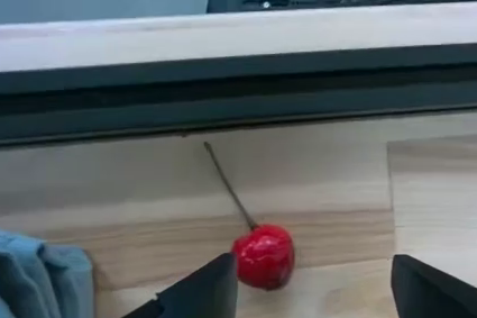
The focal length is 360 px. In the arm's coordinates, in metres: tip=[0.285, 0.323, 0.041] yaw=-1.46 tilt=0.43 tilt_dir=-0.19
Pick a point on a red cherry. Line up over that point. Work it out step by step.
Red cherry: pixel (263, 257)
Spot straight below the gripper: (300, 261)
Offset right in the image ≈ -0.016 m
Offset up in the image ≈ 0.004 m
Image right, in the arm's axes = (cos(yaw), sin(yaw)) = (cos(-1.46), sin(-1.46)) = (0.111, -0.994)
Image up, in the arm's axes = (-sin(yaw), cos(yaw)) = (0.994, 0.111)
Move = offset right × image right + offset up × image up = -0.016 × (0.111, -0.994) + 0.004 × (0.994, 0.111) = (0.002, 0.016) m
New position = tip + move = (0.285, 0.323) + (0.002, 0.016) = (0.287, 0.339) m
Length of the move = √(0.002² + 0.016²) = 0.016 m
Already lined up (within 0.02 m)? 0.016 < 0.02, so yes
